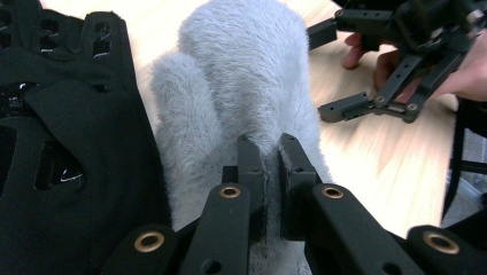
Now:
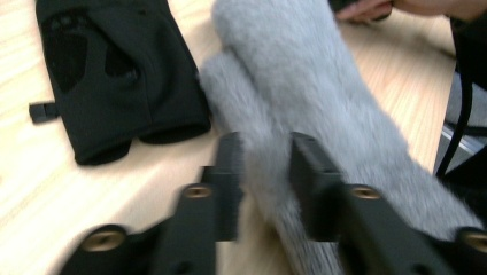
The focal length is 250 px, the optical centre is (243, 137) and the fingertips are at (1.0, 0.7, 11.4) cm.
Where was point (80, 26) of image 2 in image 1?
[11, 112]
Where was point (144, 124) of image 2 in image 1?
[78, 270]
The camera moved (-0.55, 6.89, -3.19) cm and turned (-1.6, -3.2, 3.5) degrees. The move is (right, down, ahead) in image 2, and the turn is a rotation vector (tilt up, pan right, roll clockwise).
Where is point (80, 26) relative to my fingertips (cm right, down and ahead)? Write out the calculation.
Same point in image 1: (11, 112)
Lens distortion: small
With the camera's turn undone = (11, 112) rotated by (1.6, 3.2, -3.5) degrees = (34, 119)
Shift in y = 119 − 26 = 93 px
Pixels from centre = 119 − 137 = -18 px
Depth = (focal length × move down − pixels from centre × move ahead) / shift = (250 × 6.89 − (-18) × (-3.19)) / 93 = (1722.5 − 57.42) / 93 = 1665.08 / 93 = 17.9 cm
Right of the camera = (x − centre x) × depth / focal length = (80 − 243) × 17.9 / 250 = -11.7 cm
Down from the camera = (y − centre y) × depth / focal length = (26 − 137) × 17.9 / 250 = -7.9 cm
From the fingertips = (right, down, depth) − fingertips = (-11.7, -7.9, 17.9) − (1.0, 0.7, 11.4) = (-12.7, -8.6, 6.5) cm
Would the fingertips close on that exact spot? no
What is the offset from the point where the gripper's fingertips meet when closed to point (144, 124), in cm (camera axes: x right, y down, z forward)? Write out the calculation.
Same point in image 1: (78, 270)
Lens distortion: small
With the camera's turn undone = (78, 270) rotated by (1.6, 3.2, -3.5) degrees = (107, 266)
Shift in y = 266 − 124 = 142 px
Pixels from centre = 266 − 137 = 129 px
Depth = (focal length × move down − pixels from centre × move ahead) / shift = (250 × 6.89 − 129 × (-3.19)) / 142 = (1722.5 − (-411.51)) / 142 = 2134.01 / 142 = 15.0 cm
Right of the camera = (x − centre x) × depth / focal length = (144 − 243) × 15.0 / 250 = -5.9 cm
Down from the camera = (y − centre y) × depth / focal length = (124 − 137) × 15.0 / 250 = -0.8 cm
From the fingertips = (right, down, depth) − fingertips = (-5.9, -0.8, 15.0) − (1.0, 0.7, 11.4) = (-6.9, -1.5, 3.6) cm
Would the fingertips close on that exact spot? no
